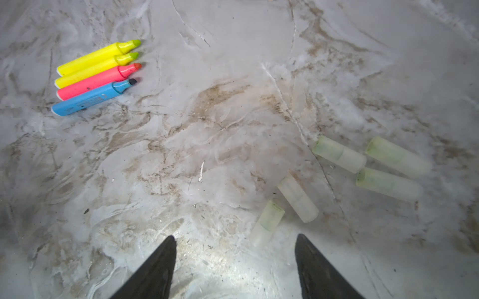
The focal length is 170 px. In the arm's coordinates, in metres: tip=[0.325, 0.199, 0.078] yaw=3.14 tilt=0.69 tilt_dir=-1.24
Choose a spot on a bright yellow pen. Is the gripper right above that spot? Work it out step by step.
Bright yellow pen: at (118, 48)
Where the gripper would land: (251, 218)
Error right in the image ≈ -0.152 m
Error up in the image ≈ 0.179 m
Image right, in the arm's axes = (cos(yaw), sin(yaw)) = (cos(3.14), sin(3.14)) = (-1.000, 0.002)
Image up, in the arm's axes = (-sin(yaw), cos(yaw)) = (-0.002, -1.000)
Move = error right * image right + error up * image up = -0.152 * (-1.000, 0.002) + 0.179 * (-0.002, -1.000) = (0.152, -0.179) m
Goal = tip + move = (0.325, 0.199) + (0.152, -0.179) = (0.477, 0.020) m
Length of the move = sqrt(0.152^2 + (-0.179)^2) = 0.235 m
Lined up (within 0.02 m)? 0.235 >= 0.02, so no
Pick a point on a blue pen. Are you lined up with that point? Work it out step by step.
Blue pen: at (112, 89)
Where the gripper would land: (251, 218)
Error right in the image ≈ -0.156 m
Error up in the image ≈ 0.131 m
Image right, in the arm's axes = (cos(yaw), sin(yaw)) = (cos(3.14), sin(3.14)) = (-1.000, 0.002)
Image up, in the arm's axes = (-sin(yaw), cos(yaw)) = (-0.002, -1.000)
Move = error right * image right + error up * image up = -0.156 * (-1.000, 0.002) + 0.131 * (-0.002, -1.000) = (0.156, -0.131) m
Goal = tip + move = (0.325, 0.199) + (0.156, -0.131) = (0.481, 0.068) m
Length of the move = sqrt(0.156^2 + (-0.131)^2) = 0.204 m
Lined up (within 0.02 m)? 0.204 >= 0.02, so no
